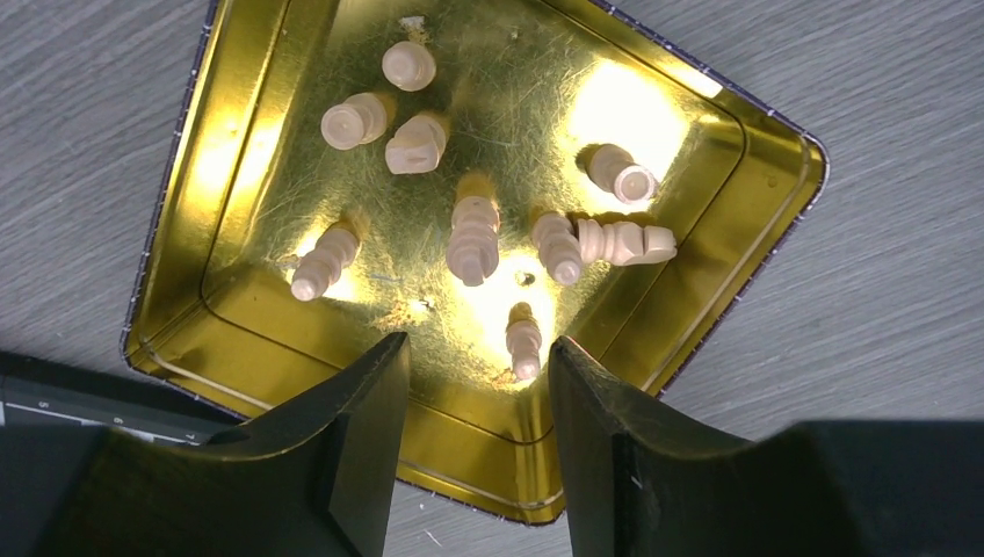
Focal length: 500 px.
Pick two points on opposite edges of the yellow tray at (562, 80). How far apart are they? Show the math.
Actual span ~ 17.0 cm
Edges: (187, 113), (712, 325)
Apparent span = sqrt((712 - 187)**2 + (325 - 113)**2) = 566 px
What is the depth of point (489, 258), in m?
0.160
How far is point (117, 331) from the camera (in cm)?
22.4
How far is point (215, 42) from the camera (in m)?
0.128
